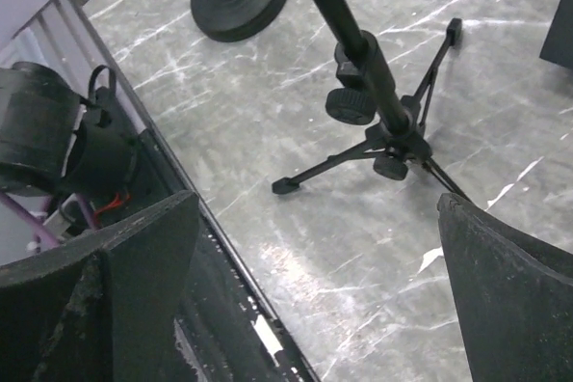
1. Should the hand be moved left or right to match up with the tripod at (395,145)? Format: JSON
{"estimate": "right"}
2. How far ahead along the tool axis is the tripod at (395,145) from the TCP? I need it in cm. Format: JSON
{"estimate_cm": 8.5}
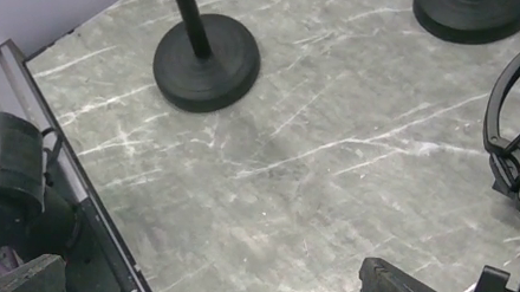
3. Should the hand be moved left or right to match up with the round-based stand at (201,82)? Format: JSON
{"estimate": "left"}
4. How far ahead along the tool axis is the round-based stand at (201,82) from the TCP? I need it in cm. Format: JSON
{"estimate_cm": 33.8}
